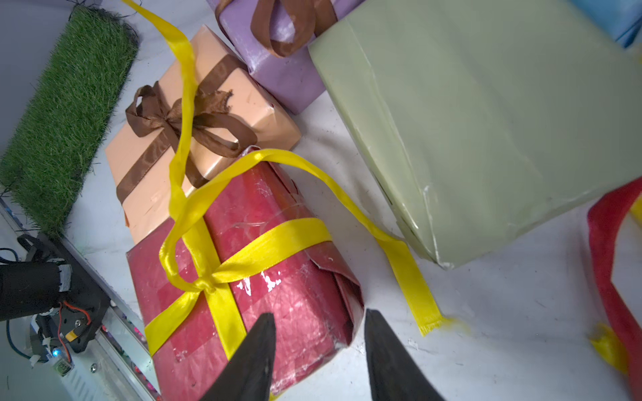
Q1. To slide the olive green box near (486, 121) to the nearest side edge of the photo, which way should it move, left or right?
A1. Right

Q2. To move the olive green box near (486, 121) to the centre of the picture, should it be slid right or left?
A2. Left

